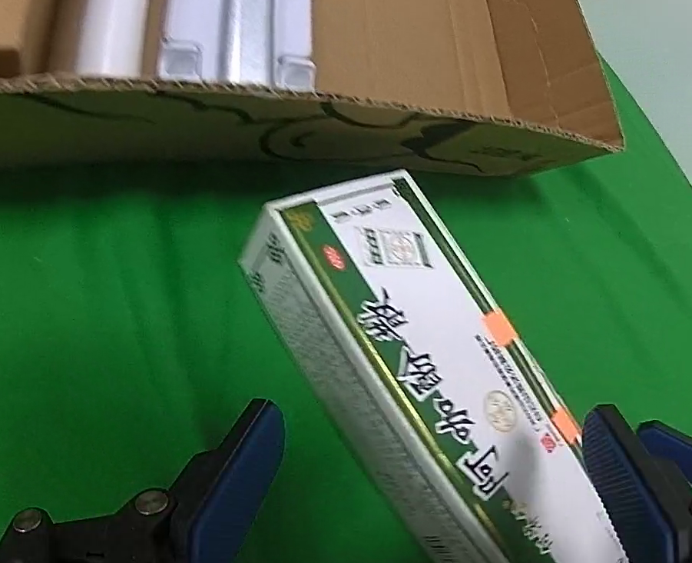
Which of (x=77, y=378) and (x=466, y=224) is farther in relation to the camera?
(x=466, y=224)

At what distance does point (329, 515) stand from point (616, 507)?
86 millimetres

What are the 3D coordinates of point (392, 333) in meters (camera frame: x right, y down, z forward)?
(0.013, 0.015, 0.132)

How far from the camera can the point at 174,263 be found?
0.488ft

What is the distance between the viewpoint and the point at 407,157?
0.194 meters

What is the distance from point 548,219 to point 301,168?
159 millimetres

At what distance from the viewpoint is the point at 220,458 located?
0.089 metres

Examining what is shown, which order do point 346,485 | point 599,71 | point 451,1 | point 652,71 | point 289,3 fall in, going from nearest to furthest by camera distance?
point 346,485, point 289,3, point 599,71, point 451,1, point 652,71

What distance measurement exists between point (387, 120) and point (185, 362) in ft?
0.321

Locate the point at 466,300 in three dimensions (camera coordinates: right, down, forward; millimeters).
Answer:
(39, 6, 151)

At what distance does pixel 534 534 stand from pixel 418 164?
6.34 inches

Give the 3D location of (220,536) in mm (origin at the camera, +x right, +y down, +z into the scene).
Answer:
(-25, 46, 76)

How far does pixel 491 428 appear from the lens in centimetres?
13.0

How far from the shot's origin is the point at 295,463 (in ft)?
0.453

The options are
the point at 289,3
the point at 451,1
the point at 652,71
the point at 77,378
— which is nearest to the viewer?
the point at 77,378

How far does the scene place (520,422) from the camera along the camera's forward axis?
13.6cm

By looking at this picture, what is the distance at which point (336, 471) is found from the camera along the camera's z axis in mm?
143

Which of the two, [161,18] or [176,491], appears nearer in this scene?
[176,491]

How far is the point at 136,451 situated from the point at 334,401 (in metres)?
0.062

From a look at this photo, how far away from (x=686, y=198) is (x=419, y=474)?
1.696 ft

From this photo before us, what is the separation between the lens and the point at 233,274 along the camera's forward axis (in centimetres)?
15.7

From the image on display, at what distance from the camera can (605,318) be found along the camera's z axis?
24.6 cm

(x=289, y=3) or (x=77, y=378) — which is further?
(x=289, y=3)
